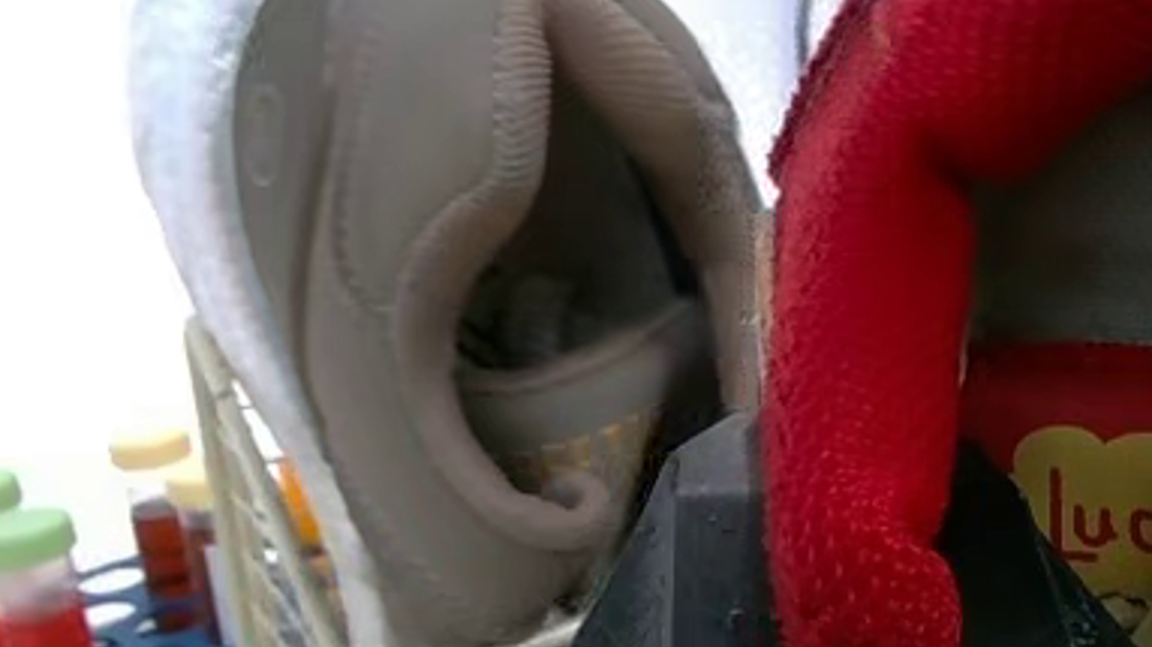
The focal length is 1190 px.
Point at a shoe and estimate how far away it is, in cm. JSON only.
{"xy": [446, 176], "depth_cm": 15.2}
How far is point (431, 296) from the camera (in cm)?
16.0
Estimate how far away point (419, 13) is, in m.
0.15
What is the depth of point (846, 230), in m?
0.06
